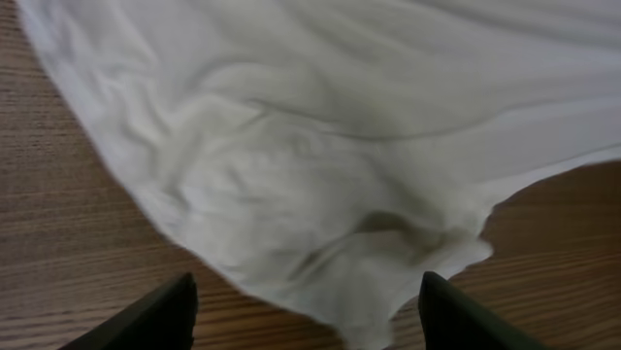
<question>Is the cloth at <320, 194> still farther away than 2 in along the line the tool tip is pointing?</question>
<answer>Yes.</answer>
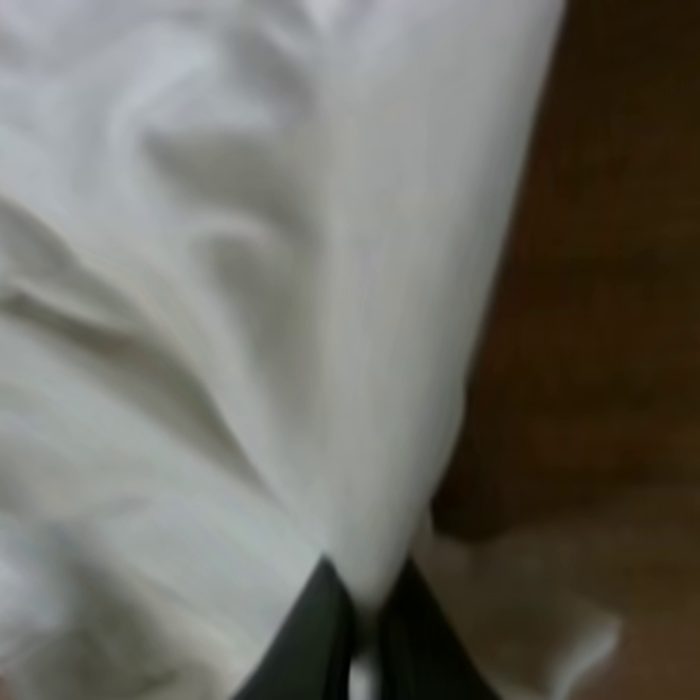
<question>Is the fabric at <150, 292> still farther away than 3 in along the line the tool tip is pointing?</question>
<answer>Yes.</answer>
